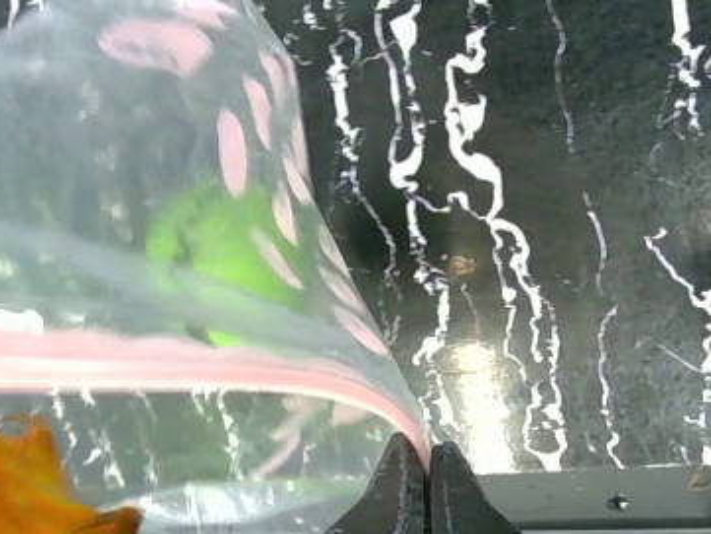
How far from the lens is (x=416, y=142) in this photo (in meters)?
0.442

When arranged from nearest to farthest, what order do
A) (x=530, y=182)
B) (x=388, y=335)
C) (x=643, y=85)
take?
(x=643, y=85)
(x=530, y=182)
(x=388, y=335)

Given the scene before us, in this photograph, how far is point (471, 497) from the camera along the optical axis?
109mm

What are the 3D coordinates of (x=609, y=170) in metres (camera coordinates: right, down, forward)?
(0.130, -0.049, 0.391)

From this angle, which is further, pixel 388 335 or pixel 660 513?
pixel 388 335

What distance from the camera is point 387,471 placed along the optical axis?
0.405ft

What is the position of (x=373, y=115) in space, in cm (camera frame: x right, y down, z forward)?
(1.1, -8.5, 45.4)

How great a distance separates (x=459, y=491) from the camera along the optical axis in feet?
0.363

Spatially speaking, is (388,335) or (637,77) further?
(388,335)

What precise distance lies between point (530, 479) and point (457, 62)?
237 millimetres

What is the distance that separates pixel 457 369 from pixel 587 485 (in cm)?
9.9

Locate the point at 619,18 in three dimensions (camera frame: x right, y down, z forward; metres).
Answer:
(0.131, -0.122, 0.385)

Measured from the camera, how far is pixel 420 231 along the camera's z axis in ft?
1.462

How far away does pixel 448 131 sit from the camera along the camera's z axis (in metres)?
0.433

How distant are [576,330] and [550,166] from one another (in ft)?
0.288

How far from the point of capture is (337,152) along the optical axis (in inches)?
18.43

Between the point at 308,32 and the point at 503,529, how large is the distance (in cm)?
41.5

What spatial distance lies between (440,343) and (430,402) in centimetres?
3.6

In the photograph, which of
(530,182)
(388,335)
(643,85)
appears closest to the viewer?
(643,85)

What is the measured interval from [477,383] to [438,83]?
168 millimetres

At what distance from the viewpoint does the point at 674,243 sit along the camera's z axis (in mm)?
377

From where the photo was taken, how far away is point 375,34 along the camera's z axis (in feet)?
1.477
